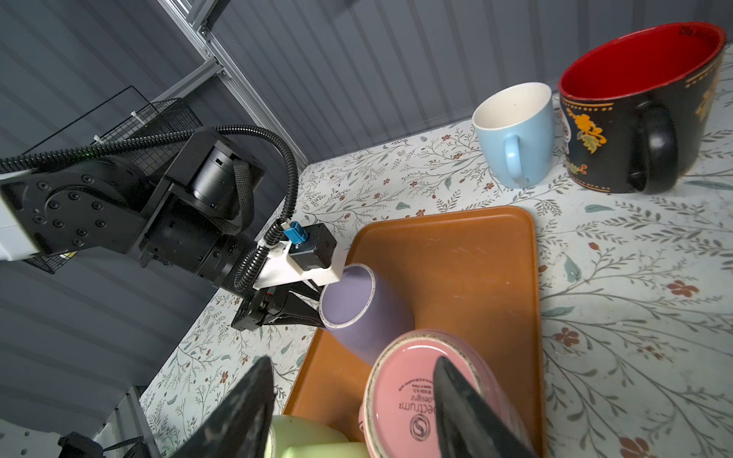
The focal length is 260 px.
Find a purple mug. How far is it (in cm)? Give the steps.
Pixel: (365, 312)
Edges: (336, 338), (391, 287)
Size in the image = √((391 − 336)² + (338 − 287)²) = 75 px
Physical size ≈ 7.6 cm
Depth = focal length × physical size / size in the image = 260 × 7.6 / 75 = 26.3 cm
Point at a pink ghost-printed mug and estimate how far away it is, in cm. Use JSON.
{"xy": [398, 406], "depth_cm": 15.8}
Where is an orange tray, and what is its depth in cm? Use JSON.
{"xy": [456, 261], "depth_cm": 33.1}
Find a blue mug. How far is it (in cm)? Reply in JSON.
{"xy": [505, 107], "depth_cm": 34.3}
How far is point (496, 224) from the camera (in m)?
0.333
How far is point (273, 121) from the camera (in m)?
0.850
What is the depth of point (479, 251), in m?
0.322
